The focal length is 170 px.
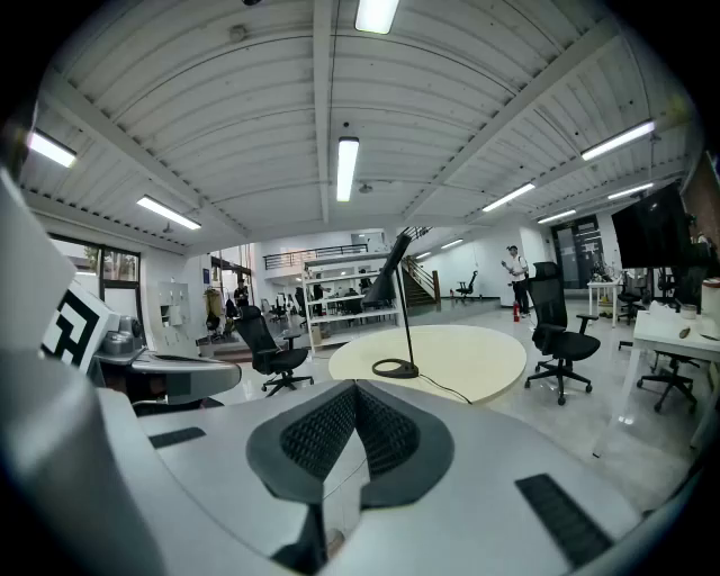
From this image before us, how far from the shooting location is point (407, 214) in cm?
379.2

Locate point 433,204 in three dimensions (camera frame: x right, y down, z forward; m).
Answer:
(1.801, -2.148, 3.558)

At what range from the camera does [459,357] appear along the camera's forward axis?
722 millimetres

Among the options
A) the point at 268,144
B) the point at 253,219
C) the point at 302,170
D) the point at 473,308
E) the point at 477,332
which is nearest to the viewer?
the point at 477,332

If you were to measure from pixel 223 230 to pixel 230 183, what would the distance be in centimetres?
172.7

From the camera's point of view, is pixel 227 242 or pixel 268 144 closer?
pixel 268 144

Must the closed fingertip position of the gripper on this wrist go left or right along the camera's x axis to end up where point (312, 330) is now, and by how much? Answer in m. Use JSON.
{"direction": "left", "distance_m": 0.904}

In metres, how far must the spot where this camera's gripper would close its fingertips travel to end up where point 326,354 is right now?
3.311

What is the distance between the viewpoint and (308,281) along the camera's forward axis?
3.360 meters

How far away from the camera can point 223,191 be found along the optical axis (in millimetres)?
2028

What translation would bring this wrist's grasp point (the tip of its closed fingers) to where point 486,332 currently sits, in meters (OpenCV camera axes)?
(0.857, 0.191, 0.850)

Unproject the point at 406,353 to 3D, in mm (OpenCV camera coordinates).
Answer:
(268, 317, 881)

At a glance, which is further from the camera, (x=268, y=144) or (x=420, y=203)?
(x=420, y=203)

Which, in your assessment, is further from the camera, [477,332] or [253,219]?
[253,219]

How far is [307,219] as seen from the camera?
3.696 metres

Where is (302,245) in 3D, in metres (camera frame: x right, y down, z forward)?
(-2.035, -1.829, 6.026)

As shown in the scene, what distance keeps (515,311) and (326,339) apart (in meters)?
4.378

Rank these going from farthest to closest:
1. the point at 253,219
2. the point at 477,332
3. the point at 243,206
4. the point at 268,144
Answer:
the point at 253,219
the point at 243,206
the point at 268,144
the point at 477,332

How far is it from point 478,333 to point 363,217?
12.261 ft

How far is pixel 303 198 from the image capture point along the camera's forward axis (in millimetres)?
2816

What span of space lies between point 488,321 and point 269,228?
229.25 inches

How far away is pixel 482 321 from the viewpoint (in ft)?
12.266

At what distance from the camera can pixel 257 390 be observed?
6.672 ft

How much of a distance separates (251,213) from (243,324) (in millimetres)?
2399

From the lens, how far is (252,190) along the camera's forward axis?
2.242 metres

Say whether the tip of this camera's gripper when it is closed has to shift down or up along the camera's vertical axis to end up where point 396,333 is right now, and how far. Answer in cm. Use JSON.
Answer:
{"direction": "down", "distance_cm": 24.1}

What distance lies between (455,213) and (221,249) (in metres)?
6.198
